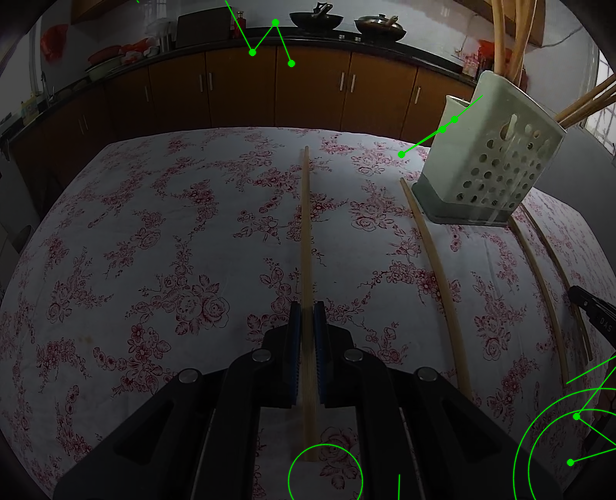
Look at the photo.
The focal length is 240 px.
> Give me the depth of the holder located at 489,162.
Approx. 14.0 cm
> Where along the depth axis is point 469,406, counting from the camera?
Approx. 4.7 cm
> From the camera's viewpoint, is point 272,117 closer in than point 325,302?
No
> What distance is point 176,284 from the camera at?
Approx. 13.3 cm
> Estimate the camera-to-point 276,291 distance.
Approx. 13.8 cm
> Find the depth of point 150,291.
Approx. 12.7 cm
